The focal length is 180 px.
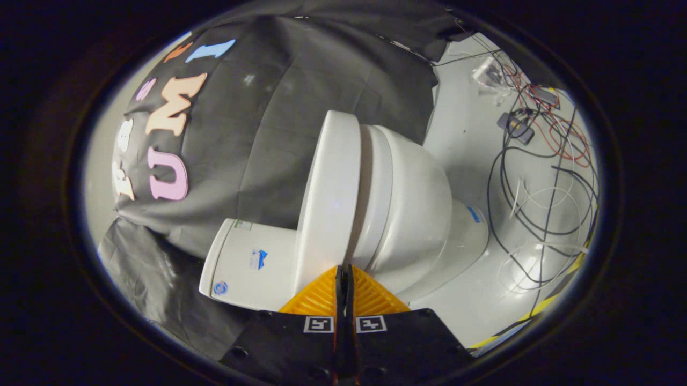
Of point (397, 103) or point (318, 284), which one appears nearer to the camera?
point (318, 284)

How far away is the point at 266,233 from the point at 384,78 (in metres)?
0.817

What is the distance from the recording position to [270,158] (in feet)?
2.068

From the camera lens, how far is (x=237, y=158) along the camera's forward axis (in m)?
0.597

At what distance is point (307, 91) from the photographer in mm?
549

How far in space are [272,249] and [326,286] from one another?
445 mm

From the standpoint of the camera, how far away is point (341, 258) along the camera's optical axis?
0.130 meters

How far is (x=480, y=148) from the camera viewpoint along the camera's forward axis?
393 mm

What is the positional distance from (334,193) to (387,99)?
0.678 meters

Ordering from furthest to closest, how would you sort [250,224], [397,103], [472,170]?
[397,103]
[250,224]
[472,170]

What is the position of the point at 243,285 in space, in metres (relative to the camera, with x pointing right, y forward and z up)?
(-0.277, 0.349, -0.258)

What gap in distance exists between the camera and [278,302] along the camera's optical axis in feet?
1.166

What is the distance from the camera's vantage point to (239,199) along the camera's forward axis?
0.664 metres

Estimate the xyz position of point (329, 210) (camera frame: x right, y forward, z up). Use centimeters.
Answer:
(-1.4, 12.8, -0.9)

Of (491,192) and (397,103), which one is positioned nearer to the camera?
(491,192)

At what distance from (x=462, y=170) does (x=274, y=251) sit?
64.1 cm

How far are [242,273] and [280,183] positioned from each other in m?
0.430

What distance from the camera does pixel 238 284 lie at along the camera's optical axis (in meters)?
0.344

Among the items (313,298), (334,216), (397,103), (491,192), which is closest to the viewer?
(313,298)

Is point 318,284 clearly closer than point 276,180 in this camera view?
Yes

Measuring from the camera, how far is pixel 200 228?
0.647 m

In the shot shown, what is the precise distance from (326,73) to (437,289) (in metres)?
0.972

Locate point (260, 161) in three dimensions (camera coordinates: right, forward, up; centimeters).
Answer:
(-35.3, 62.5, 17.6)
